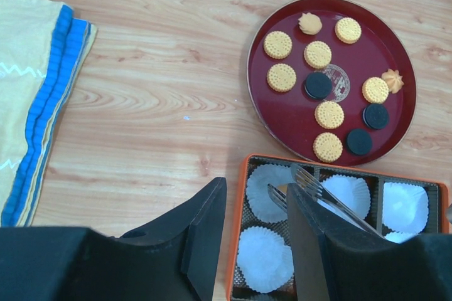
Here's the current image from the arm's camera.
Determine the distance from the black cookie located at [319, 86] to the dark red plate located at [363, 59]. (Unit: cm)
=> 11.2 centimeters
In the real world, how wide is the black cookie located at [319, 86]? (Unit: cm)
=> 4.6 centimeters
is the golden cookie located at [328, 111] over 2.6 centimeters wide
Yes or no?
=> yes
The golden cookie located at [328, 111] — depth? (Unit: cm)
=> 44.6 centimeters
